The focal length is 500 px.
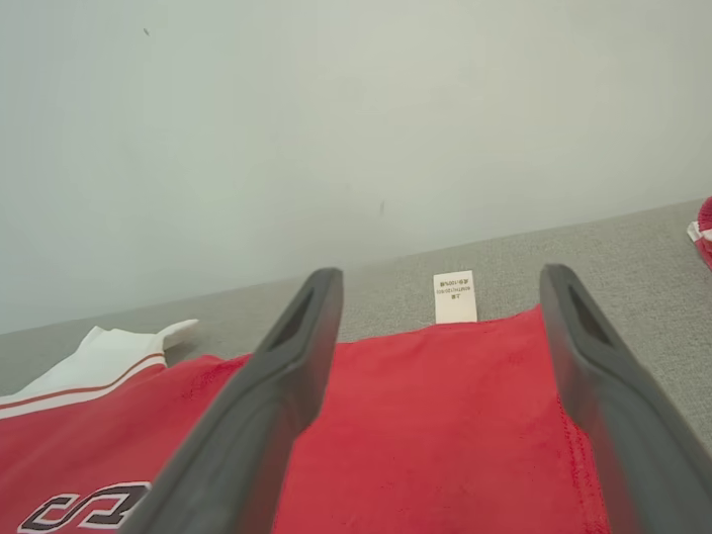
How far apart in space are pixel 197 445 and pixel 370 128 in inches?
20.66

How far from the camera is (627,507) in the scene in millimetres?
60

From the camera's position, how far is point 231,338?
388 millimetres

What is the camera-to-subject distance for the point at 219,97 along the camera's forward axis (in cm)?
58.7

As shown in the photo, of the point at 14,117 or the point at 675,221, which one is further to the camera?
the point at 14,117

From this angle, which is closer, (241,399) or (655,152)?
(241,399)

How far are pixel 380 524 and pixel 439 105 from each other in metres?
0.44

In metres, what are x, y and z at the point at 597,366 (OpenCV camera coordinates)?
(0.039, 0.016, 0.076)

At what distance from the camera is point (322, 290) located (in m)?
0.10

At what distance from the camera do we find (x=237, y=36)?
554 mm

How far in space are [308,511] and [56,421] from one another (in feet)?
0.69

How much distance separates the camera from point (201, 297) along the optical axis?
494mm

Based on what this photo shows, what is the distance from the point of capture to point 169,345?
0.40 metres

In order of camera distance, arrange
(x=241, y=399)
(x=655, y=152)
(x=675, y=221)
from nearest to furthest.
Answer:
(x=241, y=399) < (x=675, y=221) < (x=655, y=152)

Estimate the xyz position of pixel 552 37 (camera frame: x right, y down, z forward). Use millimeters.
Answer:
(198, -235, 478)

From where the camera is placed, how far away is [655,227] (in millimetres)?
350

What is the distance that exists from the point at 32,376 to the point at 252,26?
38.0 centimetres

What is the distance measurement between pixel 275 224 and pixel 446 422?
44.7cm

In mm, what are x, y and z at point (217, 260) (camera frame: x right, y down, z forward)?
(-171, -9, 681)

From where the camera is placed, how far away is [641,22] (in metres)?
0.45

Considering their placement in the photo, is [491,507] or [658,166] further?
[658,166]

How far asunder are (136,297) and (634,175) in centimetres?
65.4

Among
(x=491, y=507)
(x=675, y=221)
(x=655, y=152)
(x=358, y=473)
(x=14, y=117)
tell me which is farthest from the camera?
(x=14, y=117)
